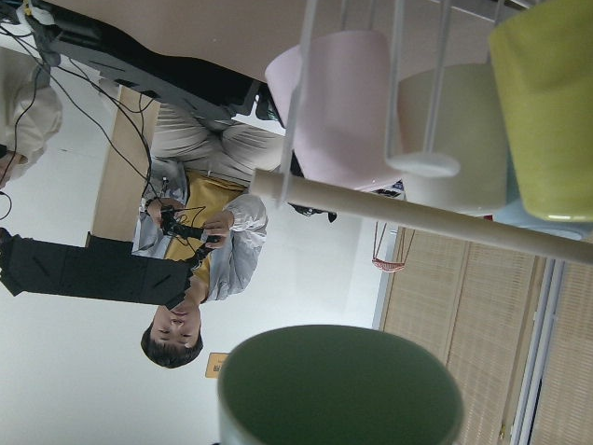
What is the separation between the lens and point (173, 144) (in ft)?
4.796

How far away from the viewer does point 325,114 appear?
0.767 feet

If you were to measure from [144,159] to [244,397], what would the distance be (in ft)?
3.336

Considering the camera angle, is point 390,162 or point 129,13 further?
point 129,13

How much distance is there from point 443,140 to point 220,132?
135.3cm

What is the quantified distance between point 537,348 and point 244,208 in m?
1.037

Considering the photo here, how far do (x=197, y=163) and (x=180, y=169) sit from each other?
6.2 cm

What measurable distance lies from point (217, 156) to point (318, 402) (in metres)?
1.414

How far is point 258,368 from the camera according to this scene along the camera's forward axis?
16.2 cm

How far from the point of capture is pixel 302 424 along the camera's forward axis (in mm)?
167

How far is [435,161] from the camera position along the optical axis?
22.6cm

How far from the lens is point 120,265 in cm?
106.5

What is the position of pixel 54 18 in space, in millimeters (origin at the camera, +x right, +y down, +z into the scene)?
(-269, -227, 481)

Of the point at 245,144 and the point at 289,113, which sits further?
the point at 245,144

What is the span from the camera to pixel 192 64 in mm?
561

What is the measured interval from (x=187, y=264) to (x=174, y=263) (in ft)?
0.122

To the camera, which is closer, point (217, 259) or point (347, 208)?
point (347, 208)

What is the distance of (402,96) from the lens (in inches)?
9.83

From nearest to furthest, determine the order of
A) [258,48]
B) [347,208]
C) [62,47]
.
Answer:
[347,208]
[258,48]
[62,47]

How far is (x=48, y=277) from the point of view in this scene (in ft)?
3.261

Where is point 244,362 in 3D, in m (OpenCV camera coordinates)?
(-0.019, 0.051, 0.158)

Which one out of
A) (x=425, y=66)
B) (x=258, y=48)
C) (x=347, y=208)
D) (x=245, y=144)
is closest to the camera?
(x=347, y=208)

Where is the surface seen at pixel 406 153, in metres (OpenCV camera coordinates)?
(0.061, -0.038, 0.241)
